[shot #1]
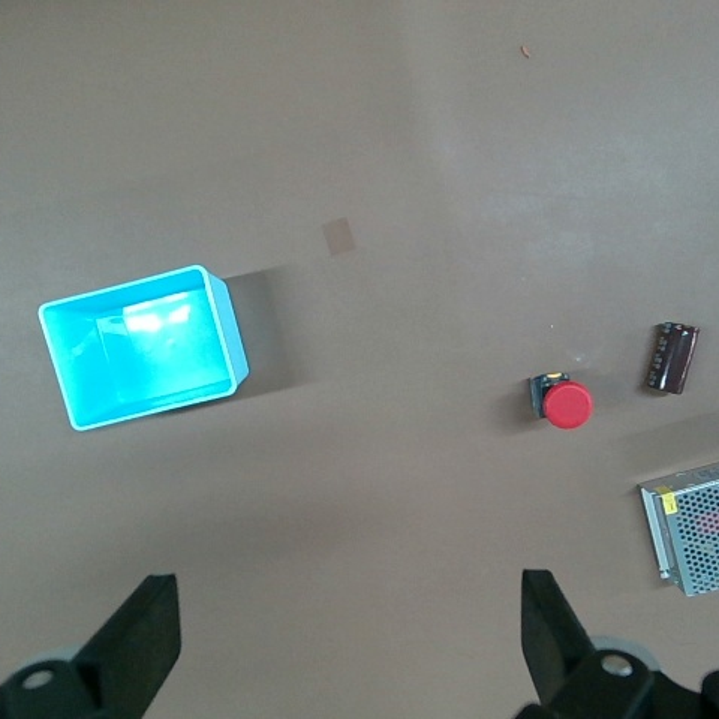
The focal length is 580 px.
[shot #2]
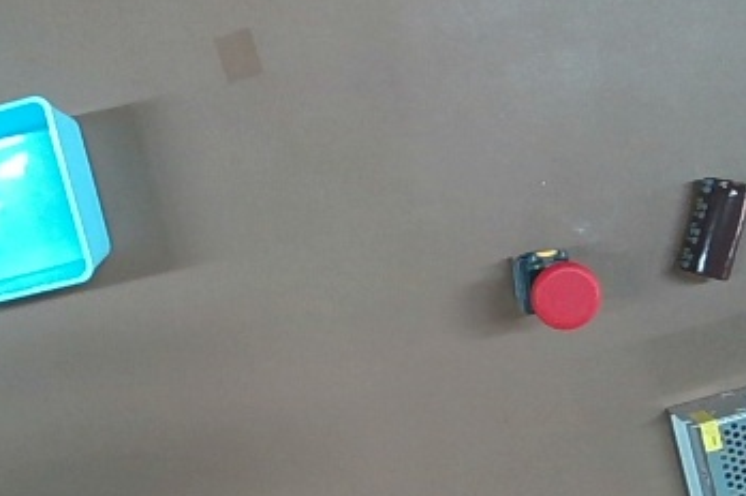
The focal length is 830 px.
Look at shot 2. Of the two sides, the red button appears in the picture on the right.
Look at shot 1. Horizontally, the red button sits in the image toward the right.
